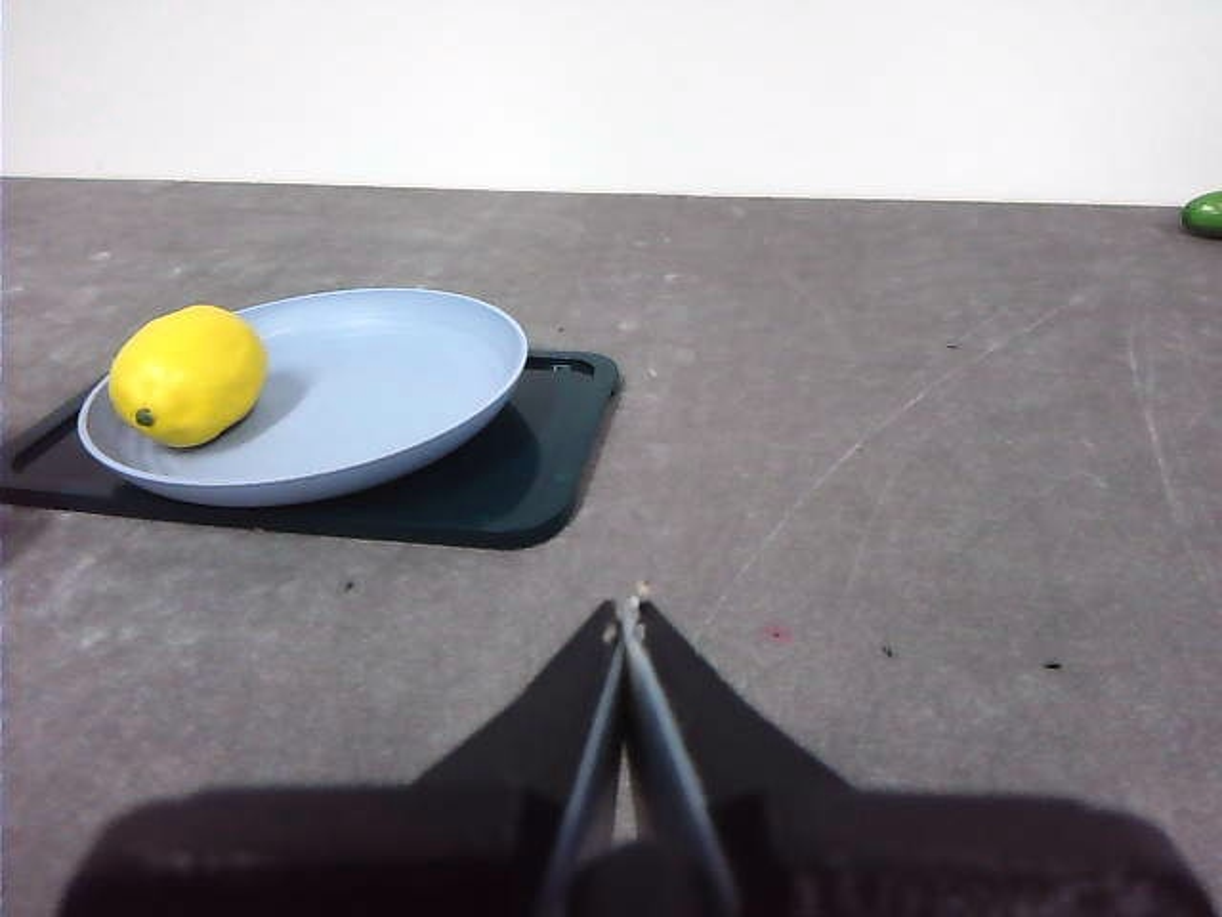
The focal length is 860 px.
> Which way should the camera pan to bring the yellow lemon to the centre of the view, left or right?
left
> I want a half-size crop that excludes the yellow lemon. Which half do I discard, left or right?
left
